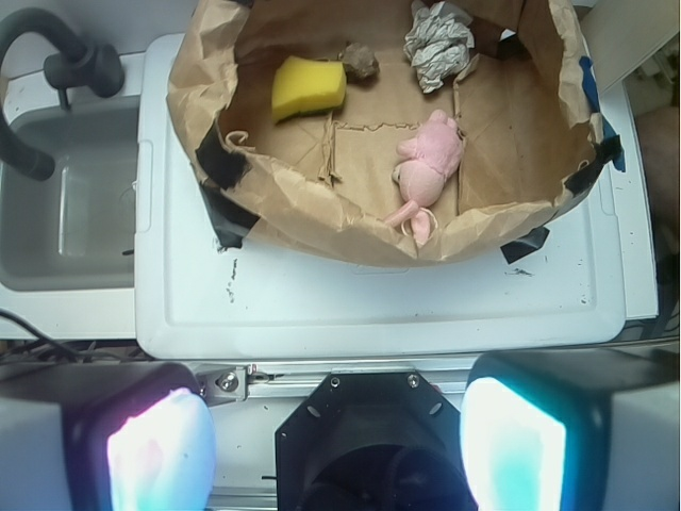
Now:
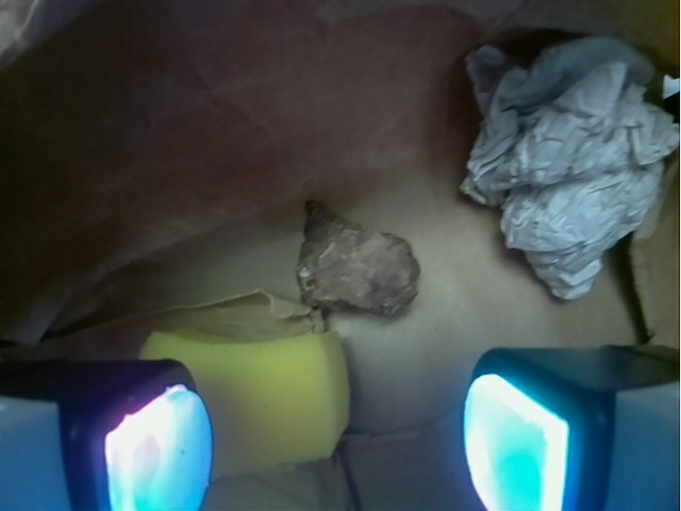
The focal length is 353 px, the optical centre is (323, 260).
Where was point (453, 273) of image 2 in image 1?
[392, 80]
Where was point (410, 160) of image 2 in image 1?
[388, 37]
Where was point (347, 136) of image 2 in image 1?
[366, 20]
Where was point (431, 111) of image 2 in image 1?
[399, 19]
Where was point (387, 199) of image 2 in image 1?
[376, 49]
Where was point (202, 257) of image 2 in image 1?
[302, 52]
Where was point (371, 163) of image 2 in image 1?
[373, 34]
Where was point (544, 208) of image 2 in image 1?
[422, 50]
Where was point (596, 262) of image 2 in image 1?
[438, 77]
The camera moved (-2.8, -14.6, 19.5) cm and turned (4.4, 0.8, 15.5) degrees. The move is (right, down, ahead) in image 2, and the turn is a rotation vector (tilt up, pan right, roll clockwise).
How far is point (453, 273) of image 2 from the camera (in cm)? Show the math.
Same point in image 1: (392, 80)
Lens distortion: small
With the camera's turn undone = (392, 80) rotated by (-4.4, -0.8, -15.5) degrees = (339, 102)
Shift in y = 102 - 273 = -171 px
Pixels from centre = 102 - 260 = -158 px
Depth = (focal length * move down - pixels from centre * move ahead) / shift = (353 * (-14.6) - (-158) * 19.5) / (-171) = (-5153.8 - (-3081)) / (-171) = -2072.8 / (-171) = 12.1 cm
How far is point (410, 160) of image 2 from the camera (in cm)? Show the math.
Same point in image 1: (388, 37)
Lens distortion: too large to triangulate
Estimated depth ~ 11.6 cm
